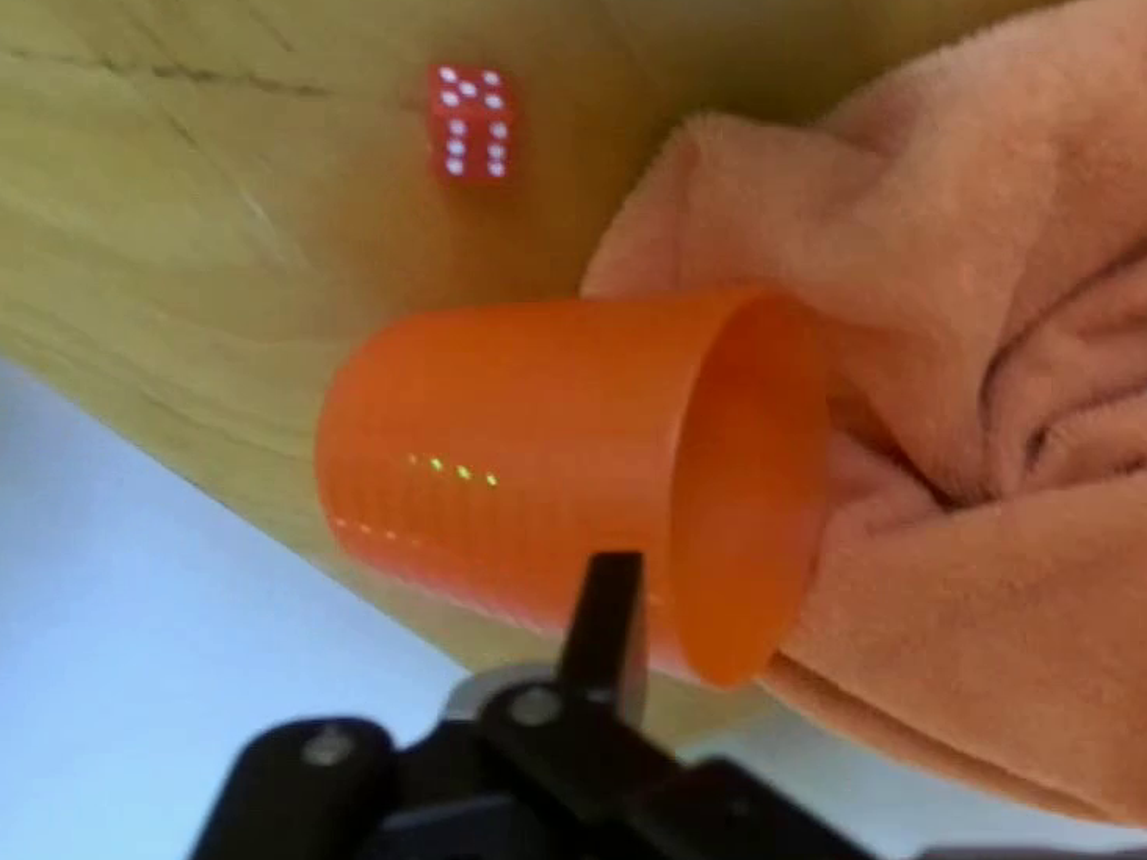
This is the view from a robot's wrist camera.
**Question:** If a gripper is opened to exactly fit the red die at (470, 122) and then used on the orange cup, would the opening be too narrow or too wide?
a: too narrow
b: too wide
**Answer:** a

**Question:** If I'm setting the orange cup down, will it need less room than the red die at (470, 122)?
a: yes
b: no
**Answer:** b

